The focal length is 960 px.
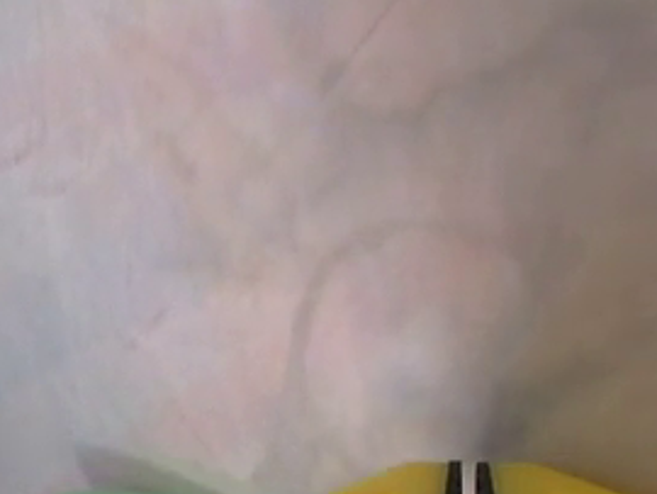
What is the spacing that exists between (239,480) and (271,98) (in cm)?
5.9

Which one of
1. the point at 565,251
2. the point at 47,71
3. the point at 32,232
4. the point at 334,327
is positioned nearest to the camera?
the point at 565,251

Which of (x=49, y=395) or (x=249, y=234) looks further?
(x=49, y=395)

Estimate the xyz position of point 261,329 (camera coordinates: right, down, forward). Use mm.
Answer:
(-8, 10, 117)

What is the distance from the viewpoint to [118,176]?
12.5cm

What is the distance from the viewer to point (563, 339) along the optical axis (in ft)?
0.28

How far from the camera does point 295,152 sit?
9.9 centimetres

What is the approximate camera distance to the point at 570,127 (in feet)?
0.24

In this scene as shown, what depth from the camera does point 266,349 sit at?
0.12 meters

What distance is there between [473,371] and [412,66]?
31 millimetres

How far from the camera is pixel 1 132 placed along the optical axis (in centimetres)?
14.3

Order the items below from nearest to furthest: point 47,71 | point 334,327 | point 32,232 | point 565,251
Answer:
point 565,251 < point 334,327 < point 47,71 < point 32,232

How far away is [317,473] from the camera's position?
12.0 centimetres

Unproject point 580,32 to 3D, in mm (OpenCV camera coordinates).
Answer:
(19, -16, 70)

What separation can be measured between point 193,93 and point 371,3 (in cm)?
3.0

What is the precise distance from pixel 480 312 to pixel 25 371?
10.6 centimetres

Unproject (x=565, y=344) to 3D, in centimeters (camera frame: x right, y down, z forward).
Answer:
(2.1, 0.9, 8.4)

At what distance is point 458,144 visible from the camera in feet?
0.27

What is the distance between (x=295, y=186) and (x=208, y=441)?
0.05 m

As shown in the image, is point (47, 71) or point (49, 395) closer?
point (47, 71)

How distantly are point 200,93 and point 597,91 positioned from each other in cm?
4.9

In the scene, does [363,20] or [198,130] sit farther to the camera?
[198,130]

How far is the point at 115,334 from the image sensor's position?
14.3 centimetres
